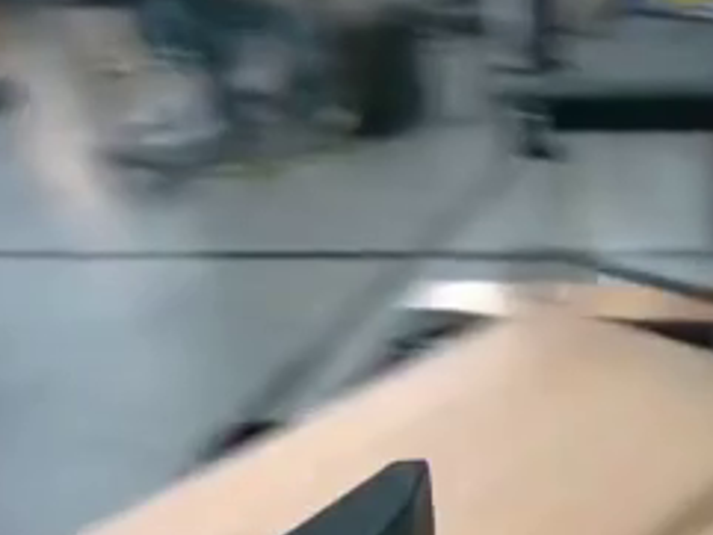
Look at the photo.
> From the camera's point of view, is the surface at (x=226, y=84) or the surface at (x=119, y=305) farther away?
surface at (x=226, y=84)
> Quick one: depth of the surface at (x=332, y=93), in cm?
451
> How long would a straight line from the surface at (x=199, y=409) to the surface at (x=353, y=63) be, in cm?
219
